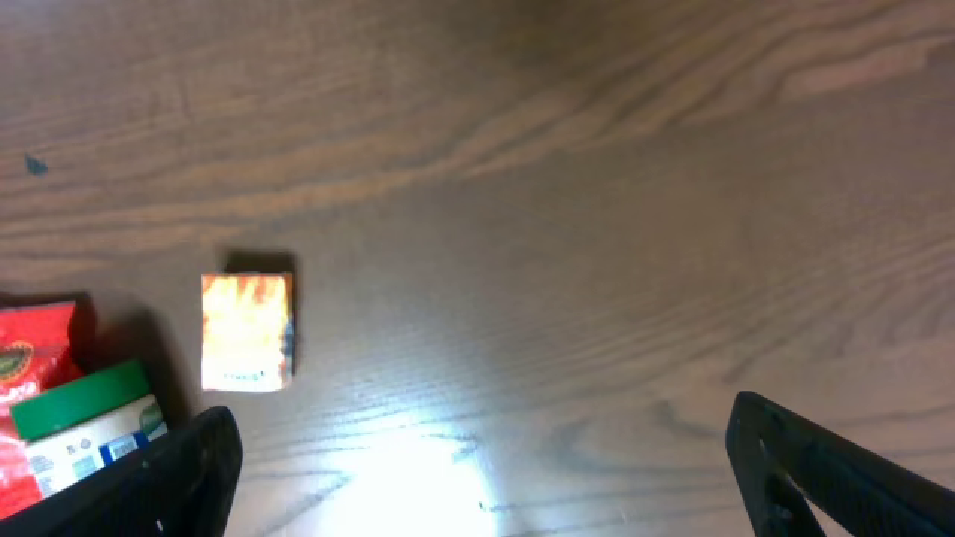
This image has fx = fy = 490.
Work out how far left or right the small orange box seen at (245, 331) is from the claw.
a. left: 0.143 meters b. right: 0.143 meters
a.
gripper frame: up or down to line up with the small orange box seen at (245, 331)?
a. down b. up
a.
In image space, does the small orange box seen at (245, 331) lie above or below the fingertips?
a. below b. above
b.
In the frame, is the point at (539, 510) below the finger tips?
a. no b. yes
b.
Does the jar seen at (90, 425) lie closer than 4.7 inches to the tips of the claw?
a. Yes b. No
b.
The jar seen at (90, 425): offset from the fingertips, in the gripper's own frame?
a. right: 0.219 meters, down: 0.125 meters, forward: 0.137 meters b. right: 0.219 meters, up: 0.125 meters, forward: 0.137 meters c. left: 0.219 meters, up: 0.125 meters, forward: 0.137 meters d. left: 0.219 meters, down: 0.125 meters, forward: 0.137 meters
d.
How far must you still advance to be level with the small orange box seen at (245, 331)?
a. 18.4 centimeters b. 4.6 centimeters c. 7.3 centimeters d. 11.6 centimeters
a.
